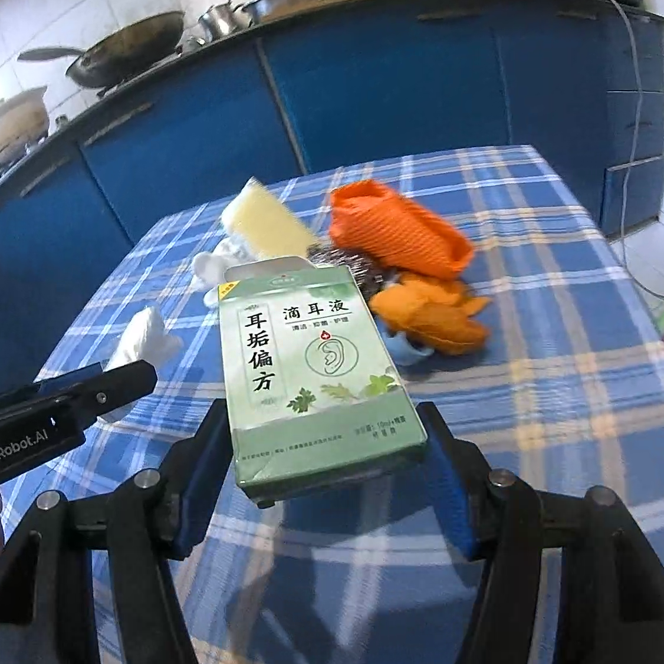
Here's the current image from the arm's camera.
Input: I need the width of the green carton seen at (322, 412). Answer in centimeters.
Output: 5.3cm
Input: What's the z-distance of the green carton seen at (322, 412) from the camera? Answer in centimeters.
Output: 10.2cm
